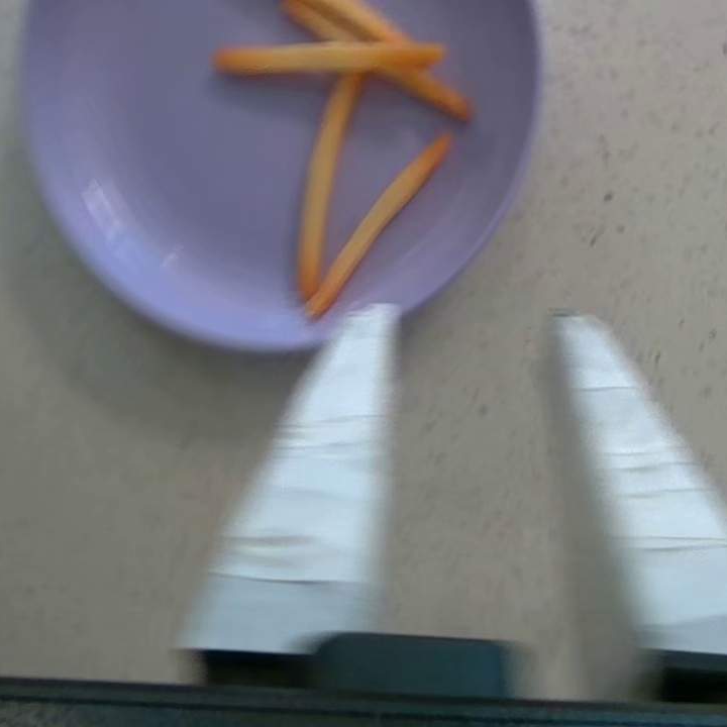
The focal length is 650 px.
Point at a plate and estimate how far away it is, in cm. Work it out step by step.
Position in the image: (181, 181)
Edge pixels: (36, 176), (522, 176)
Apparent size = 522 - 36 = 486 px
True size: about 18.5 cm
Distance = focal length * true size / apparent size = 650 * 18.5 / 486 = 24.7 cm
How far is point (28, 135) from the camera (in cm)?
24.8
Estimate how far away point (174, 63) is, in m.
0.256
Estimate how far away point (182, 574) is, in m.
0.285
